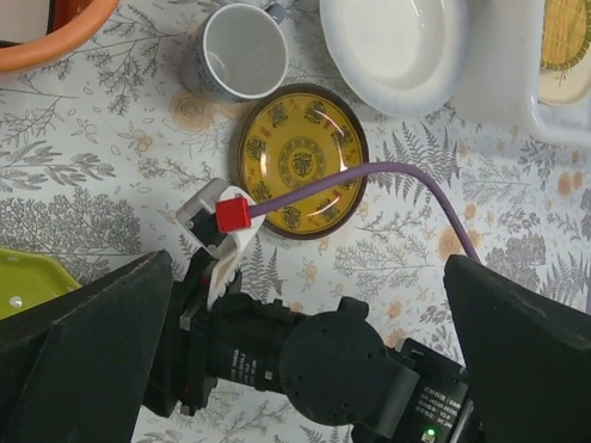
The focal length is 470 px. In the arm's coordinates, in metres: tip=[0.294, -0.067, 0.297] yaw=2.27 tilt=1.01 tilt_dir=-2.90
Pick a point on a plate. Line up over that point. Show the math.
Plate: at (394, 6)
Going straight down, the gripper lands at: (113, 222)
Gap right in the picture: about 0.285 m
Gap up in the picture: about 0.230 m
Picture right, in the arm's axes = (cos(yaw), sin(yaw)) = (cos(2.27), sin(2.27)) = (-0.644, 0.765)
Picture up, in the arm's axes = (-sin(yaw), cos(yaw)) = (-0.765, -0.644)
Move = gap right * picture right + gap up * picture up = 0.285 * (-0.644, 0.765) + 0.230 * (-0.765, -0.644) = (-0.359, 0.070) m
Target = tip + move = (0.294, -0.067) + (-0.359, 0.070) = (-0.065, 0.003) m
Distance to move = sqrt((-0.359)^2 + 0.070^2) = 0.366 m
Already lined up (within 0.02 m)? 0.366 >= 0.02, so no
